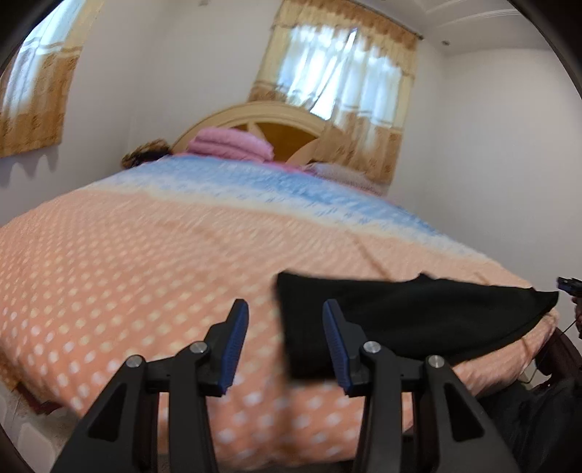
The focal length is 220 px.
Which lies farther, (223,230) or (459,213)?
(459,213)

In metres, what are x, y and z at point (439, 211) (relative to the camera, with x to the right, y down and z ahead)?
(1.572, -0.377, 1.841)

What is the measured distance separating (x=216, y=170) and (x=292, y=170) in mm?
731

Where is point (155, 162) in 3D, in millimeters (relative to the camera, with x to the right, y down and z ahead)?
(-614, -409, 877)

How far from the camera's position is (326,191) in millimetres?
1048

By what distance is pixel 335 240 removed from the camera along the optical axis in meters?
0.472

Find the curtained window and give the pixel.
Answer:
(346,84)

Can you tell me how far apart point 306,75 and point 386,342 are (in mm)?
2114

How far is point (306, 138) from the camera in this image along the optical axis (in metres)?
1.780

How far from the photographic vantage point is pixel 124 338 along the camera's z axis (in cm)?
14.2

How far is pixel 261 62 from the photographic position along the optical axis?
1.456 metres

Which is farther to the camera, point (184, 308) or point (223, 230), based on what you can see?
point (223, 230)

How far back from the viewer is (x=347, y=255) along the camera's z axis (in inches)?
16.48

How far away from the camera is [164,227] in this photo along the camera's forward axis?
333 millimetres

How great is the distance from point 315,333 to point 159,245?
23.6cm

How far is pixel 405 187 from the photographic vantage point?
2.118 meters

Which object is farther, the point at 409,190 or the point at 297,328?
the point at 409,190

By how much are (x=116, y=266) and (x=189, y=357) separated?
22.4cm
